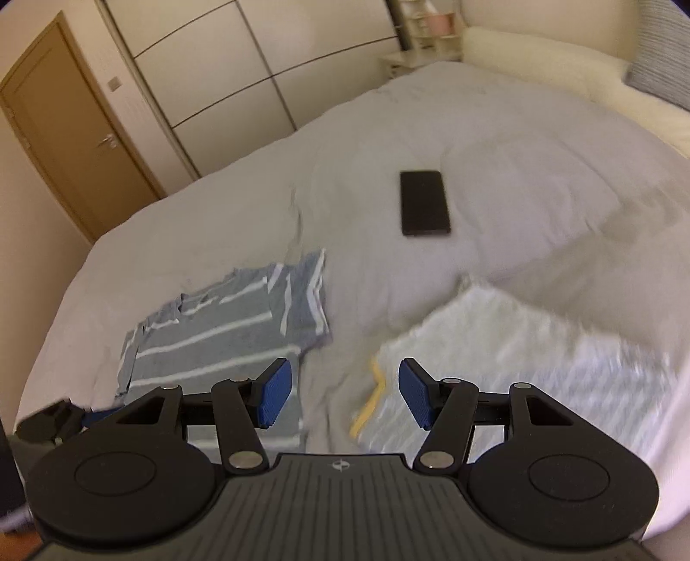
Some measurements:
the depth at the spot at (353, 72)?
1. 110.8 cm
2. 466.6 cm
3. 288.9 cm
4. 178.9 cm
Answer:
4. 178.9 cm
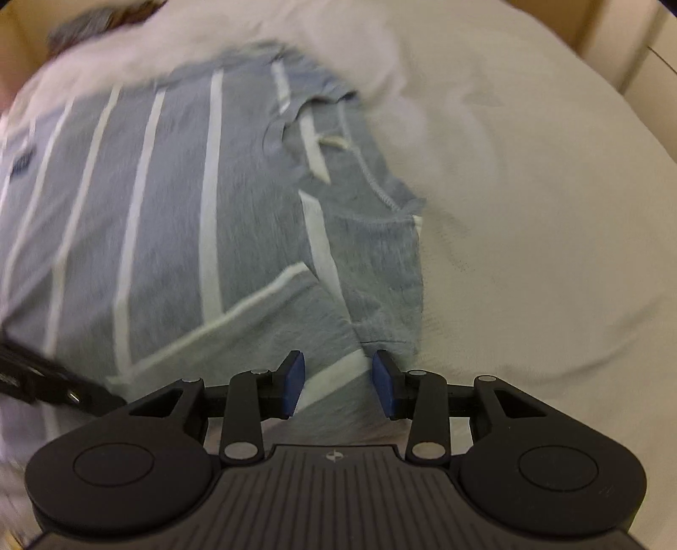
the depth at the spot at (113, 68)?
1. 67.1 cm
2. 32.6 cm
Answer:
2. 32.6 cm
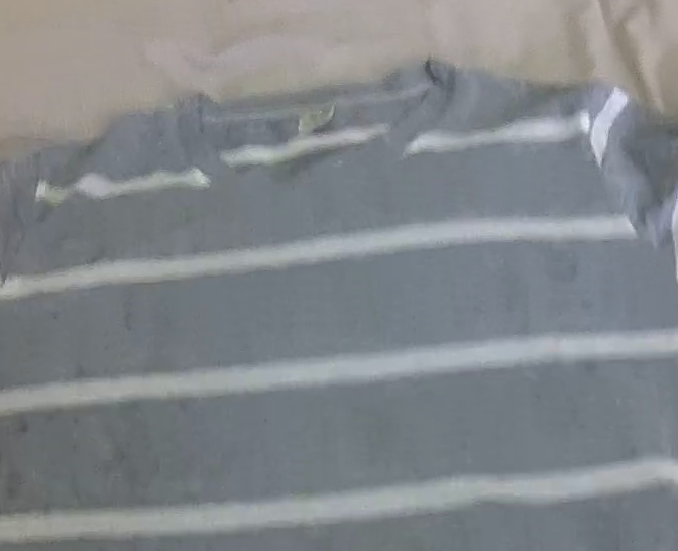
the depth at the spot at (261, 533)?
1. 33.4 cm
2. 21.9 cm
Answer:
1. 33.4 cm
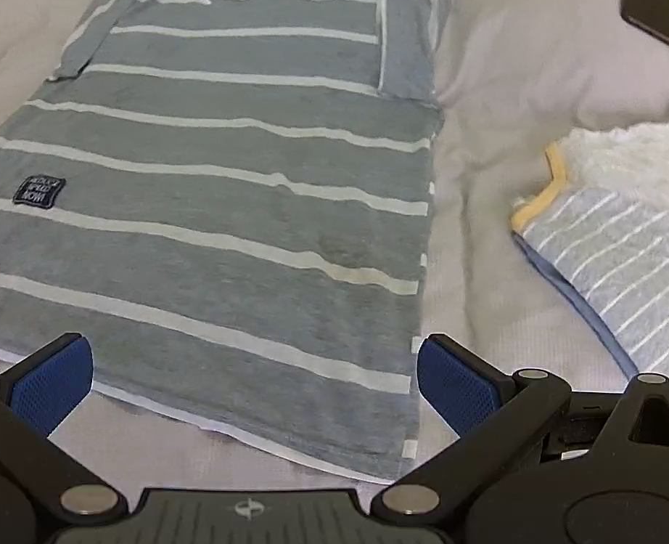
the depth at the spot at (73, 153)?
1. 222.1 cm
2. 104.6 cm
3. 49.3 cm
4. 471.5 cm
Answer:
3. 49.3 cm
